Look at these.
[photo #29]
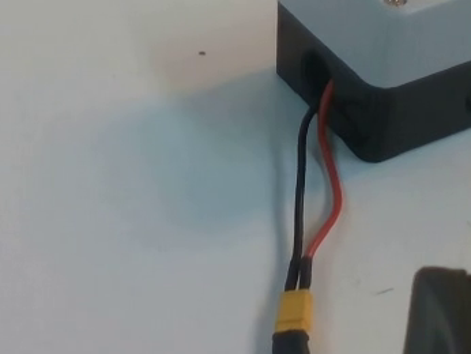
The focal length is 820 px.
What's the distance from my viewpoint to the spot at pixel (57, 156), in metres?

0.319 m

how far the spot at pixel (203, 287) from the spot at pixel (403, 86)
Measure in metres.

0.097 m

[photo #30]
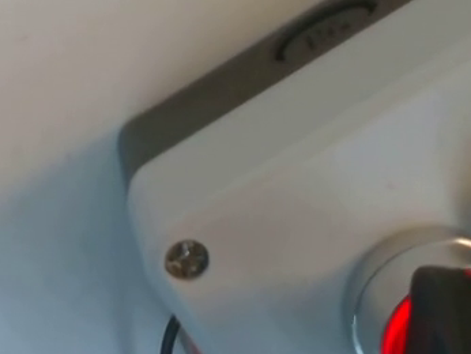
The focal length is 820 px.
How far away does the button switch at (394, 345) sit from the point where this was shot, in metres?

0.122 m

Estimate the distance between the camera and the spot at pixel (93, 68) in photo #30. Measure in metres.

0.176 m

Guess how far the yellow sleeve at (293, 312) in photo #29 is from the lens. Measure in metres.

0.258 m

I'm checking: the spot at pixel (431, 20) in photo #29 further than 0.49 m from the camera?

no

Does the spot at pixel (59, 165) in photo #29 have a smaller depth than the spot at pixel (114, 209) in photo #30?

no

